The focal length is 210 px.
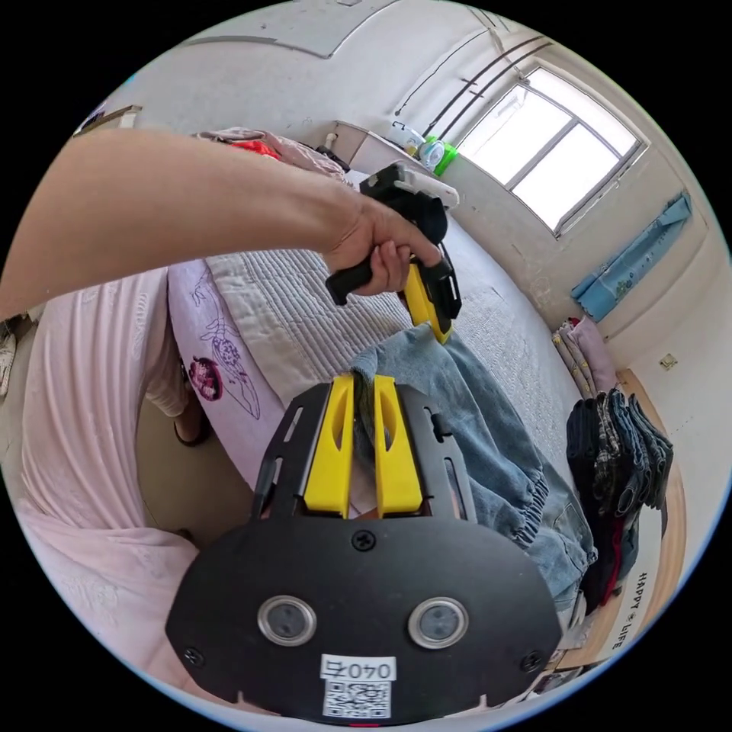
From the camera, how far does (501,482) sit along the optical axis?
0.614 feet

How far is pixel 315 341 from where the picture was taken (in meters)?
0.200

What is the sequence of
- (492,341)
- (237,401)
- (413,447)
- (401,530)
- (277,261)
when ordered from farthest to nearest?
(492,341) > (277,261) > (237,401) > (413,447) > (401,530)

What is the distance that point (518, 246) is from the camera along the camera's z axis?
125.0cm

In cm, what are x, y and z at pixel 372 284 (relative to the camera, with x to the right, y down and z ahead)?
(0.4, -8.0, 18.2)

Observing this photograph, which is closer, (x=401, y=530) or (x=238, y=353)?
(x=401, y=530)

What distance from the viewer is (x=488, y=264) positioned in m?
1.031

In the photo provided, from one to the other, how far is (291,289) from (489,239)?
182.5 cm

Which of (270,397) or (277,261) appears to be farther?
(277,261)

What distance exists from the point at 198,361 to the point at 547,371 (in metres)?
0.969

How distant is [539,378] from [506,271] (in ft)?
4.282

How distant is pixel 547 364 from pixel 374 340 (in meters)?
0.871

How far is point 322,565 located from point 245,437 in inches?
5.48

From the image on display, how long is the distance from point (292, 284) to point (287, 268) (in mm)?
26

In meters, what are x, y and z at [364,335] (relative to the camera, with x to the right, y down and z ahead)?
(-0.004, -0.041, 0.230)

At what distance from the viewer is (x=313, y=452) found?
0.240 ft

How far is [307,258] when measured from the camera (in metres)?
0.247

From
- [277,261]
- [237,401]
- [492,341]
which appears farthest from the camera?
[492,341]

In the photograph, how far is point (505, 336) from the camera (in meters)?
0.517

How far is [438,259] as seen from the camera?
0.180 metres

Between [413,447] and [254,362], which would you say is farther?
[254,362]

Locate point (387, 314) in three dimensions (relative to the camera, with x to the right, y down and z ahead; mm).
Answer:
(25, -75, 268)

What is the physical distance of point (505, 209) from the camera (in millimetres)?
1148
